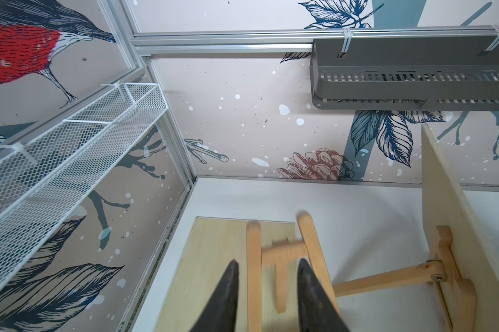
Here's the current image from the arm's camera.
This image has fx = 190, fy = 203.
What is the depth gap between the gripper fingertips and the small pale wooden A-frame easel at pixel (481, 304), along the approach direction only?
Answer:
Around 0.056 m.
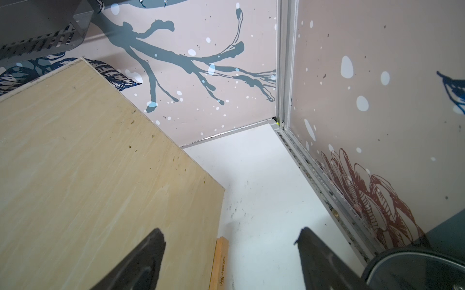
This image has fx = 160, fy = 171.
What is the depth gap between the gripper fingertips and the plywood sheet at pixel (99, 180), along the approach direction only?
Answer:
Around 0.073 m.
